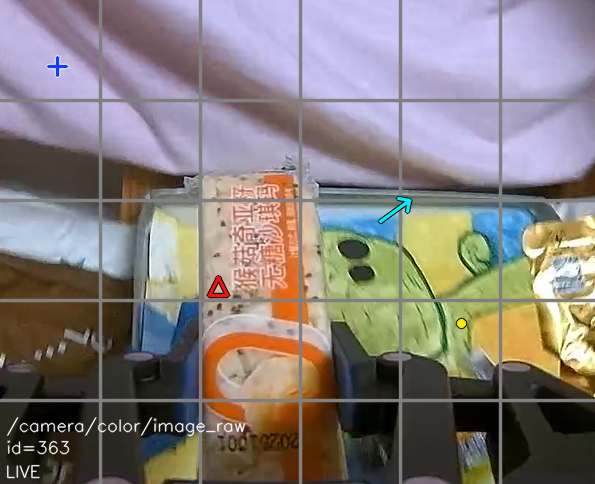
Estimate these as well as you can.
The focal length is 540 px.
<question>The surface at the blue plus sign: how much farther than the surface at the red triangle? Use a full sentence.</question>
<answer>The distance from the camera to the surface at the blue plus sign minus the distance to the surface at the red triangle comes out to 6.6 inches.</answer>
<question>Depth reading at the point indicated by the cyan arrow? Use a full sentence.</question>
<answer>The depth at the point indicated by the cyan arrow is 17.3 inches.</answer>
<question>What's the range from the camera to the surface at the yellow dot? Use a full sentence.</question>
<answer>The camera is separated from the surface at the yellow dot by 15.4 inches.</answer>
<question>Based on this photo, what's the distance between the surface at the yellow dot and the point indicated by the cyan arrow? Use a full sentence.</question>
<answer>The distance from the surface at the yellow dot to the point indicated by the cyan arrow is 4.4 inches.</answer>
